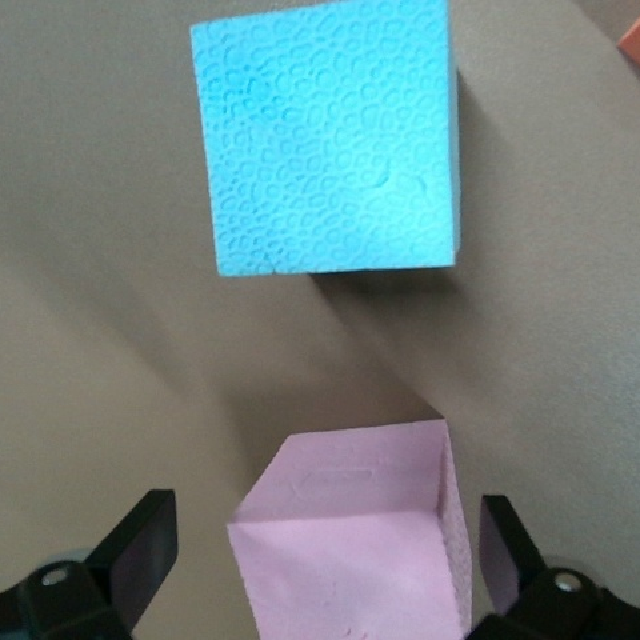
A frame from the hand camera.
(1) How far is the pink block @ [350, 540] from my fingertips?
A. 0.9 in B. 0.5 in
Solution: A. 0.9 in
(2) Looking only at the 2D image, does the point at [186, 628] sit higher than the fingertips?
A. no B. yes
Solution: A. no
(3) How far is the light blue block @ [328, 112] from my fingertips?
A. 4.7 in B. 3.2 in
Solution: A. 4.7 in
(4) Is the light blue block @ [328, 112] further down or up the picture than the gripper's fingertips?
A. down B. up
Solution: B. up
